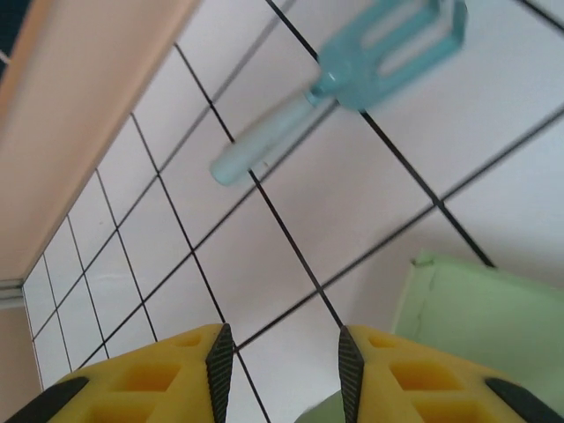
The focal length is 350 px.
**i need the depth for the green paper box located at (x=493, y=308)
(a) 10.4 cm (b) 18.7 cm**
b

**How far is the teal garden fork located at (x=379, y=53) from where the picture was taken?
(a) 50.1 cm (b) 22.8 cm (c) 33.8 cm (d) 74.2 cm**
b

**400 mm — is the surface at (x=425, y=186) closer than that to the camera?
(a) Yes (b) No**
a

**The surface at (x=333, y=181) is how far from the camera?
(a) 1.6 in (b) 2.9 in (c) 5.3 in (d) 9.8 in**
d

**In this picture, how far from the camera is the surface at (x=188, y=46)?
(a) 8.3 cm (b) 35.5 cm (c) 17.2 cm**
b

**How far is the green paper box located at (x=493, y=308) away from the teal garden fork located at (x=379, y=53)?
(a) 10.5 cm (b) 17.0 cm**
b

